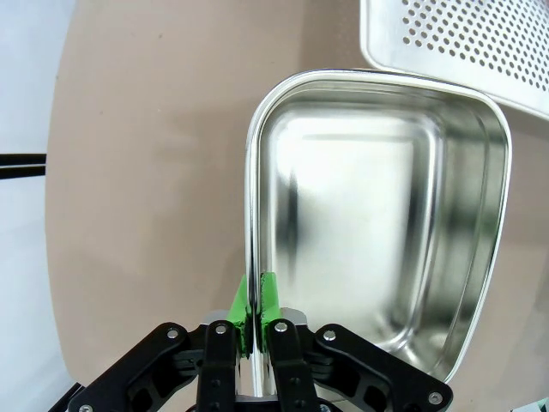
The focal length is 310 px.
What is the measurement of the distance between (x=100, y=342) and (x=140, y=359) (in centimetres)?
30.3

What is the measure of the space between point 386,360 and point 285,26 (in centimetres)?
28.2

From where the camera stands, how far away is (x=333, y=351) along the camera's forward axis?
3.76 inches

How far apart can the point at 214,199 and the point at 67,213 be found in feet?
0.56

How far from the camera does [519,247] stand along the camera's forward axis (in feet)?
0.92

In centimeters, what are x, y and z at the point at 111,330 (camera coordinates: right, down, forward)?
(-18.1, 13.6, 31.4)

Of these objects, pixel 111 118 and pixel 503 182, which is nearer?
pixel 503 182

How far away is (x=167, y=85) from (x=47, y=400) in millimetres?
894

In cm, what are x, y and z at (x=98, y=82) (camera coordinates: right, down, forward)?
(-17.7, -13.5, 27.2)

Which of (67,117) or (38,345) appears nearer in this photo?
(67,117)

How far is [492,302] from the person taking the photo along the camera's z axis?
0.29 m

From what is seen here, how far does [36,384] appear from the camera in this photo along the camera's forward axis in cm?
57.9

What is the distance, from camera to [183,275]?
0.30 metres

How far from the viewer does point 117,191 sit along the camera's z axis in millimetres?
289

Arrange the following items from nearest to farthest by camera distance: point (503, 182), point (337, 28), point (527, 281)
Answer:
point (503, 182), point (337, 28), point (527, 281)

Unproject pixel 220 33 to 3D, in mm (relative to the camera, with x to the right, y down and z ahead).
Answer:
(-46, -171, 261)

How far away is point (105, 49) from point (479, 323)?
524 millimetres

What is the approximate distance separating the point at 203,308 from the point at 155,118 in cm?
19.5

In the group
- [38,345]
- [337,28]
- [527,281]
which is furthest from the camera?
[38,345]

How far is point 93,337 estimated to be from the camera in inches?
12.52

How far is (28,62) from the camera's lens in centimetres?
57.7

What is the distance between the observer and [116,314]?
1.018ft

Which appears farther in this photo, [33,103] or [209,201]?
[33,103]
